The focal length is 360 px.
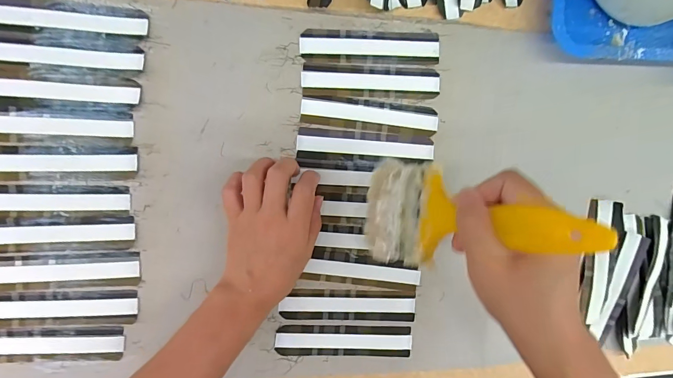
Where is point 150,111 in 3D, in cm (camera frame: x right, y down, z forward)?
(-17.2, -7.2, 33.4)

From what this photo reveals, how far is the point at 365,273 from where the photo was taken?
375mm

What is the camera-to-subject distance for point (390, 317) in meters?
0.381

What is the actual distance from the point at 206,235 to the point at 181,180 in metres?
0.058

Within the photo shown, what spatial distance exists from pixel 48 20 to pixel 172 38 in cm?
10.3

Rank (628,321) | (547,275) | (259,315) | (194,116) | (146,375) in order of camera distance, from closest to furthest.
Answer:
(547,275), (146,375), (259,315), (194,116), (628,321)

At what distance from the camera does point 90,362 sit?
339 mm

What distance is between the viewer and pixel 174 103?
338 millimetres

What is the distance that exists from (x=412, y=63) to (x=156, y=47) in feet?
0.815

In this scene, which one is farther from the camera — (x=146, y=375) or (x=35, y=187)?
(x=35, y=187)

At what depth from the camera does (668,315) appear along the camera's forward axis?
1.377 ft

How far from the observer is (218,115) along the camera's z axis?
1.135ft

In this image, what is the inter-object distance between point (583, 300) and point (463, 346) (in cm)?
14.5

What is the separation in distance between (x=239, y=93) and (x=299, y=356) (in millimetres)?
271

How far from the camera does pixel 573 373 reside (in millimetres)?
207

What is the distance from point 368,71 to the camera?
36.6 centimetres

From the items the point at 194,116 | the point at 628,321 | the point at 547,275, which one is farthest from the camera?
the point at 628,321

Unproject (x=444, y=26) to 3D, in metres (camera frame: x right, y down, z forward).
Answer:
(0.111, -0.168, 0.371)

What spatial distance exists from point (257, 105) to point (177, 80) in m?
0.075

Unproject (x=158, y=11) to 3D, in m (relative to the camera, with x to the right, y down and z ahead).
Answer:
(-0.164, -0.164, 0.330)

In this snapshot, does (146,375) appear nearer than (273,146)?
Yes

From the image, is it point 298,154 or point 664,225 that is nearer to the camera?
point 298,154

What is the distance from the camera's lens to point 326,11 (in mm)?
356
